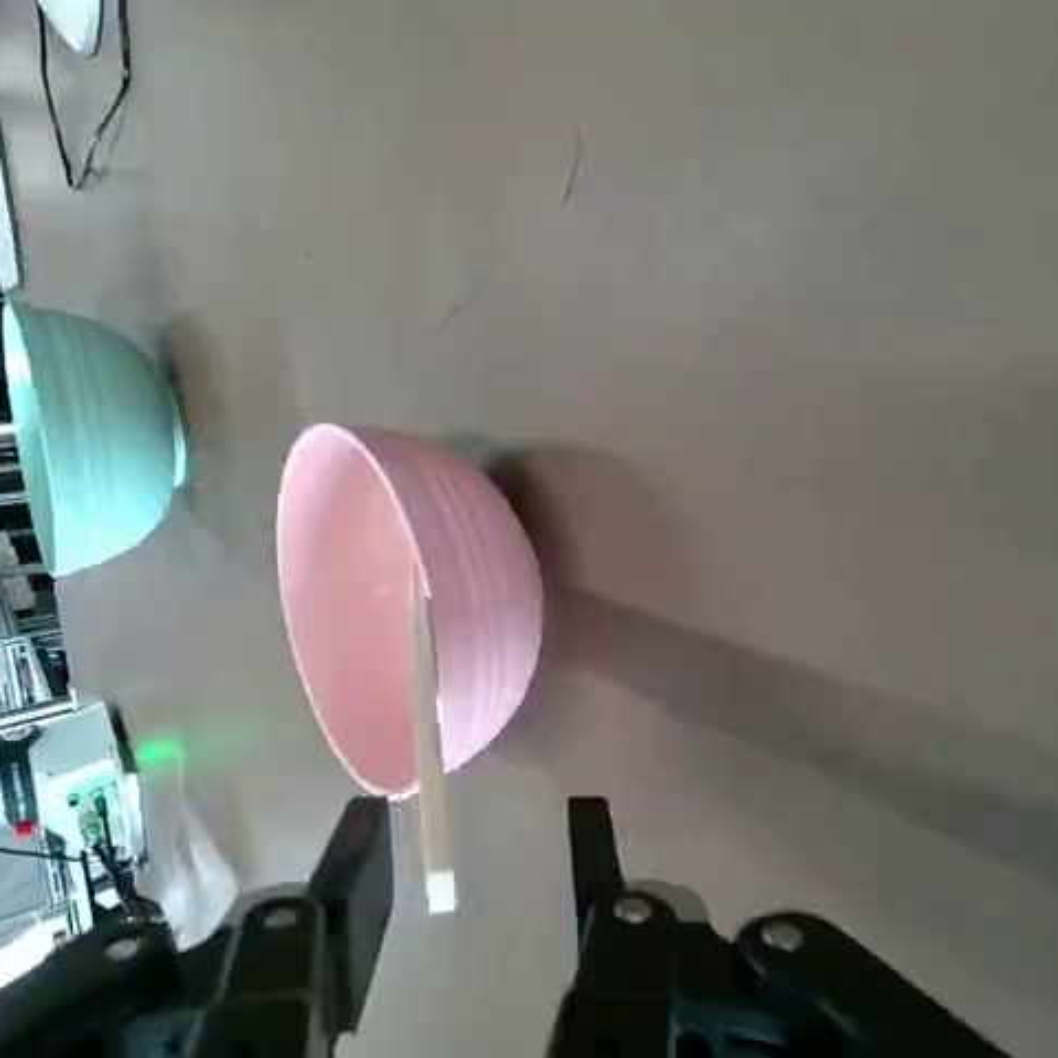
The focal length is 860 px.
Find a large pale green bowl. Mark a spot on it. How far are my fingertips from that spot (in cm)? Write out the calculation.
Where the fingertips would meet: at (480, 831), depth ~ 15.6 cm
Large pale green bowl: at (100, 439), depth ~ 55.4 cm
Forward = object depth - fingertip depth = 55.4 - 15.6 = 39.8 cm
Right of the fingertips ~ -27.0 cm
Down from the fingertips ~ -11.5 cm
Total distance = sqrt(forward**2 + right**2 + down**2) = sqrt(39.8**2 + (-27.0)**2 + (-11.5)**2) = 49.4 cm
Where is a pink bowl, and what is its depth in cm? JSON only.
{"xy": [444, 527], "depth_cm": 23.1}
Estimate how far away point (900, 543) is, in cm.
17.3
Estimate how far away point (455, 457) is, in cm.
26.2
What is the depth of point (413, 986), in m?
0.434
